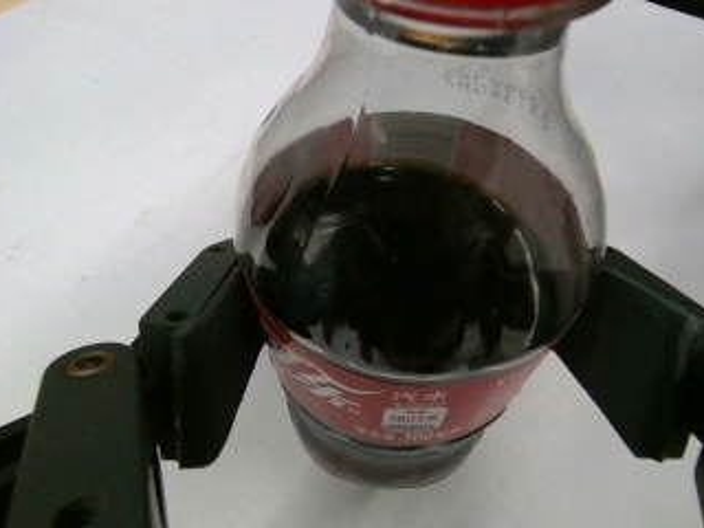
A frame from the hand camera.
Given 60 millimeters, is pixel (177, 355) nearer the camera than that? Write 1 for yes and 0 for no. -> 0
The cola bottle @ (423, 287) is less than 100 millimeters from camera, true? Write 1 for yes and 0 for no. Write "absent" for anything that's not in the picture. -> 1
